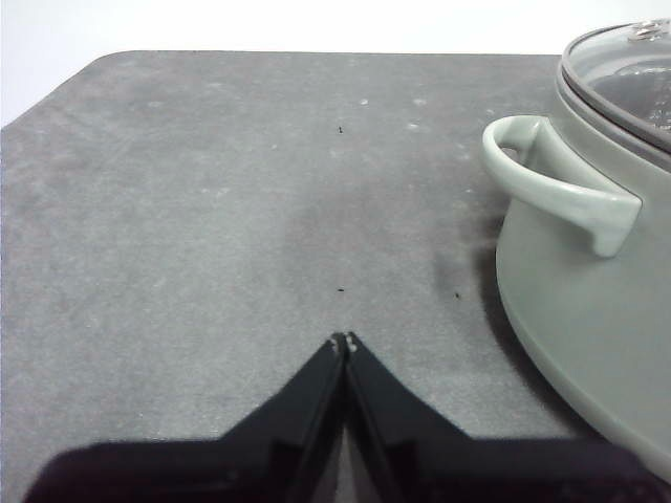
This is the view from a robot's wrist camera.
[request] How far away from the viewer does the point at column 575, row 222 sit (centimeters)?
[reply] About 16.9 cm
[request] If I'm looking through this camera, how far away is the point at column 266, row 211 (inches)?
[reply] About 14.7 in
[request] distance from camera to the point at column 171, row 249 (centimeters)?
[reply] About 33.2 cm
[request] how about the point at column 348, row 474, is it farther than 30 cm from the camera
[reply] No
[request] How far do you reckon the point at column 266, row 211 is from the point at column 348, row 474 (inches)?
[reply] About 8.6 in
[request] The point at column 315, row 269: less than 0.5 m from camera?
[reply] Yes
